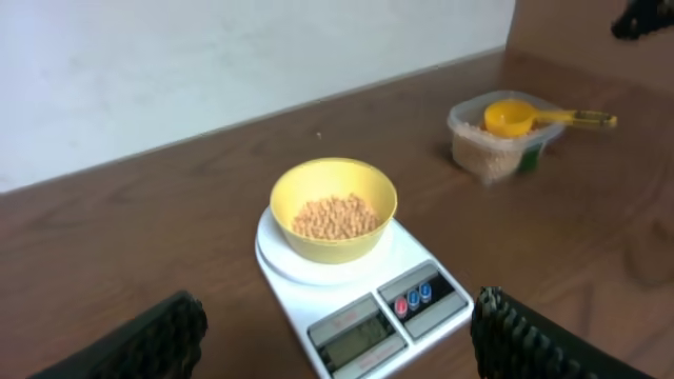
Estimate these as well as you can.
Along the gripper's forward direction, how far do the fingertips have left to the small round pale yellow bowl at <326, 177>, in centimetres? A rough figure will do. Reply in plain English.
Ignoring sideways offset, the small round pale yellow bowl at <326, 177> is ahead of the fingertips along the tool axis by 27 cm.
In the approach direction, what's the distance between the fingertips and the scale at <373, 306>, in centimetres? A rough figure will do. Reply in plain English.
In the gripper's forward direction, the gap from the tips to the scale at <373, 306> measures 16 cm.
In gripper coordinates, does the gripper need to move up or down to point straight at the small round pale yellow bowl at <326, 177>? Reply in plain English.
In the tool frame, pointing straight at the small round pale yellow bowl at <326, 177> requires the gripper to move down.
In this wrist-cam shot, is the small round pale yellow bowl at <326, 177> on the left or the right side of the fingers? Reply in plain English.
The lateral correction needed for the small round pale yellow bowl at <326, 177> is to the left.
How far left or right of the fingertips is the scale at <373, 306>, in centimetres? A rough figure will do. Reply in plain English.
Measured left/right from the fingertips, the scale at <373, 306> sits 3 cm right.
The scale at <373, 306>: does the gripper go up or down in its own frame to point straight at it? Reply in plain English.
To aim directly at the scale at <373, 306>, the end effector must shift, in its own frame, down.
